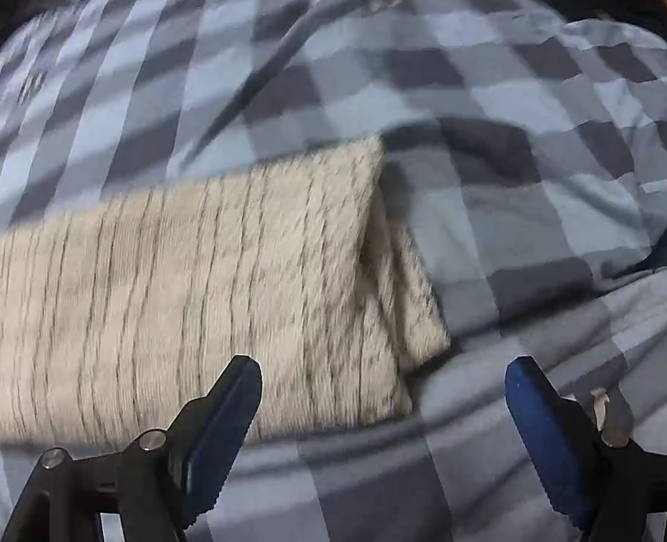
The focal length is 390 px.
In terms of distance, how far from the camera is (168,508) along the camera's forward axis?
54 mm

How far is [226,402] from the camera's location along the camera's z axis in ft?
0.279

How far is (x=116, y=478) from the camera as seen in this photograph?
59 millimetres

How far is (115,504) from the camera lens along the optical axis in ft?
0.187

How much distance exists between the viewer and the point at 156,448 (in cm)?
6.8

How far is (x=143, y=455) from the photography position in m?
0.065

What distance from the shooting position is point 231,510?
0.184 meters

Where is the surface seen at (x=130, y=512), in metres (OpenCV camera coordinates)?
(-0.037, 0.042, 0.050)

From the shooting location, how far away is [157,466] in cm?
6.3

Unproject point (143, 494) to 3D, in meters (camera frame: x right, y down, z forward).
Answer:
(-0.036, 0.040, 0.055)
